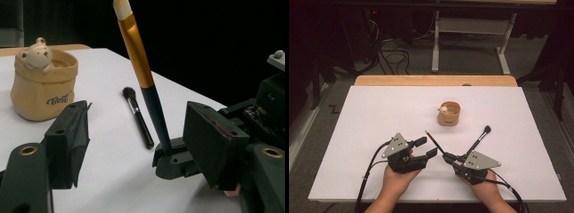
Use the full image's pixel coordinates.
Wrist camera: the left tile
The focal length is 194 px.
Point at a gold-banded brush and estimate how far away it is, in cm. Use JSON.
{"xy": [138, 67], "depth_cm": 8.7}
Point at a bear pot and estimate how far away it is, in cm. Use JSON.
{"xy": [44, 83], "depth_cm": 22.9}
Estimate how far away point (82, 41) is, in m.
1.51
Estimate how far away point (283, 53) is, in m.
0.15
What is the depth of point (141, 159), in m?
0.25
